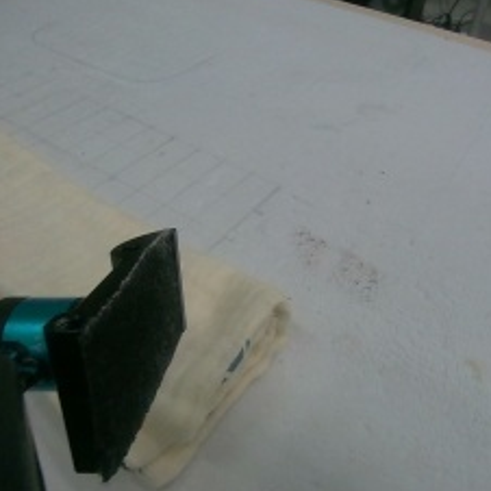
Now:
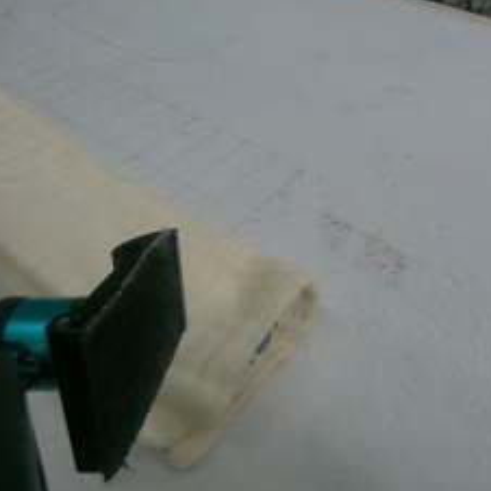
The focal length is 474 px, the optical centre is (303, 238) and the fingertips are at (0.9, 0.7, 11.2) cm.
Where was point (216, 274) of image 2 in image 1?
[191, 294]
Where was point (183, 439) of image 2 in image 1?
[158, 458]
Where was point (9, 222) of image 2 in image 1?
out of view
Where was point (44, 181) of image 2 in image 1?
[22, 204]
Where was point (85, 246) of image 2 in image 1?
[62, 268]
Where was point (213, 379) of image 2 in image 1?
[187, 398]
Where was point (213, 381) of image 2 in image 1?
[187, 400]
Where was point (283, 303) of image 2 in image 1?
[256, 321]
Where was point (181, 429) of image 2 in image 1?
[155, 448]
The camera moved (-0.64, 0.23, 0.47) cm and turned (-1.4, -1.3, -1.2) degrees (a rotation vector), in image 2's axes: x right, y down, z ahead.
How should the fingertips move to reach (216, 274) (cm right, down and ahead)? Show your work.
Match in image 1: (191, 294)
Lens distortion: small
Corrected for the turn = (191, 294) rotated by (1.4, 1.3, 1.2) degrees = (202, 280)
Parallax in x = 202 - 216 = -14 px
Pixels from centre = 202 - 303 = -101 px
Depth = (focal length * move right - pixels from centre * move ahead) / parallax = (474 * (-0.64) - (-101) * 0.47) / (-14) = (-303.36 - (-47.47)) / (-14) = -255.89 / (-14) = 18.3 cm
Right of the camera = (x - centre x) * depth / focal length = (216 - 303) * 18.3 / 474 = -3.4 cm
Down from the camera = (y - centre y) * depth / focal length = (274 - 238) * 18.3 / 474 = 1.4 cm
Offset = (right, down, depth) - fingertips = (-3.4, 1.4, 18.3) - (0.9, 0.7, 11.2) = (-4.3, 0.7, 7.1) cm
Would closing now pinch that exact spot? no
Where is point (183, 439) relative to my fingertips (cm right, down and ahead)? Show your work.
Match in image 1: (158, 458)
Lens distortion: small
Corrected for the turn = (158, 458) rotated by (1.4, 1.3, 1.2) degrees = (167, 440)
Parallax in x = 167 - 183 = -16 px
Pixels from centre = 167 - 303 = -136 px
Depth = (focal length * move right - pixels from centre * move ahead) / parallax = (474 * (-0.64) - (-136) * 0.47) / (-16) = (-303.36 - (-63.92)) / (-16) = -239.44 / (-16) = 15.0 cm
Right of the camera = (x - centre x) * depth / focal length = (183 - 303) * 15.0 / 474 = -3.8 cm
Down from the camera = (y - centre y) * depth / focal length = (439 - 238) * 15.0 / 474 = 6.4 cm
Offset = (right, down, depth) - fingertips = (-3.8, 6.4, 15.0) - (0.9, 0.7, 11.2) = (-4.7, 5.7, 3.8) cm
Would closing now pinch that exact spot? no
